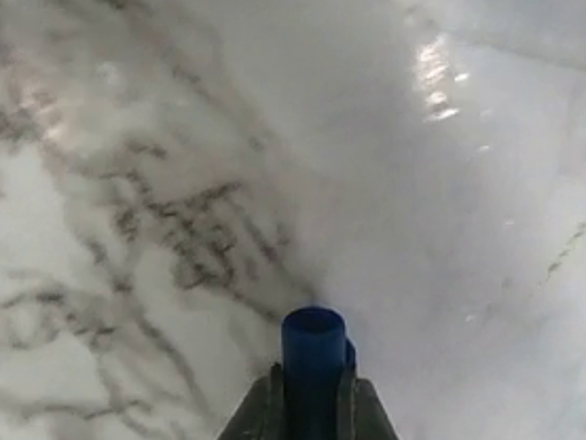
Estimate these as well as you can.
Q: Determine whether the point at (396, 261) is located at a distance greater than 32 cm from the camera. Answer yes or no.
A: No.
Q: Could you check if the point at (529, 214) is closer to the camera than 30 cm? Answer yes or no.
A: Yes.
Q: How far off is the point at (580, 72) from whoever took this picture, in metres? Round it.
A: 0.14
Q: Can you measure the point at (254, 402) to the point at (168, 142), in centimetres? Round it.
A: 4
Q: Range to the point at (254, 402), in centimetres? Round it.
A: 13
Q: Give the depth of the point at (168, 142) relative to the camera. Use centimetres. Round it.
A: 13
